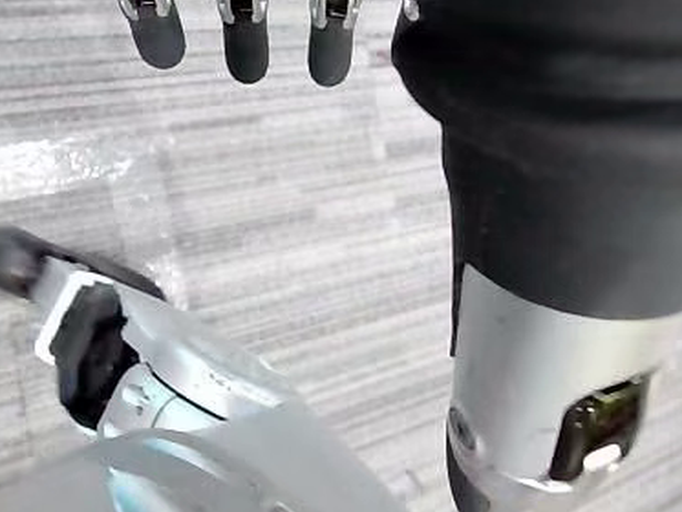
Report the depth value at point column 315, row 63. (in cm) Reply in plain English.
The distance from the camera to point column 315, row 63 comes out to 19.3 cm.
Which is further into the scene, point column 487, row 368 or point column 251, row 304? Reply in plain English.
Between point column 487, row 368 and point column 251, row 304, the one lying at greater depth is point column 251, row 304.
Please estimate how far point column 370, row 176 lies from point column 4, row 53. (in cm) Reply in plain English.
distance from point column 370, row 176 to point column 4, row 53 is roughly 40.6 cm
